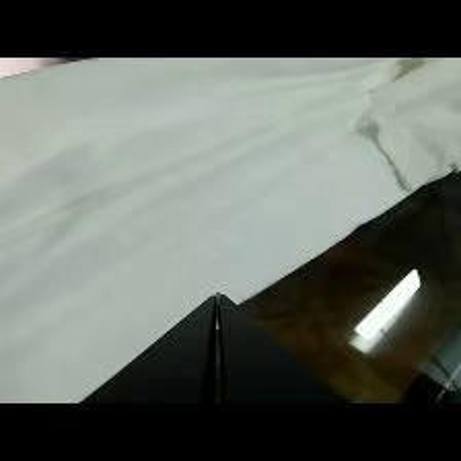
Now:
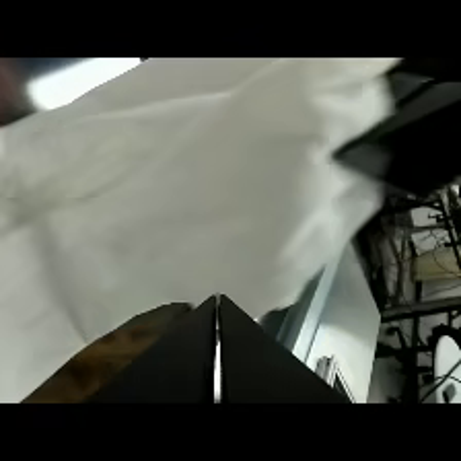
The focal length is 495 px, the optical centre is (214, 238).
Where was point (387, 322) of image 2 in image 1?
out of view
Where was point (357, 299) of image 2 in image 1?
out of view
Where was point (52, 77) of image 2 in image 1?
out of view
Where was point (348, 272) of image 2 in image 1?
out of view
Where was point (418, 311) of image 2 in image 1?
out of view
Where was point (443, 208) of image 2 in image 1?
out of view
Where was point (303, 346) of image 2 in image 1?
out of view
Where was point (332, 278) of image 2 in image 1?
out of view
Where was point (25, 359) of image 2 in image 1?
[303, 240]
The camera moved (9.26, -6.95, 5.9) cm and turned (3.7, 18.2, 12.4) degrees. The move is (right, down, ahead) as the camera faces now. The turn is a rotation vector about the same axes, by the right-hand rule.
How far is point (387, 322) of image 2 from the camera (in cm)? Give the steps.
In image 1: out of view, so can't triangulate
Depth by eye ≈ 320.1 cm
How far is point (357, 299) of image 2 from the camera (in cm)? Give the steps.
In image 1: out of view, so can't triangulate
Depth by eye ≈ 110.6 cm
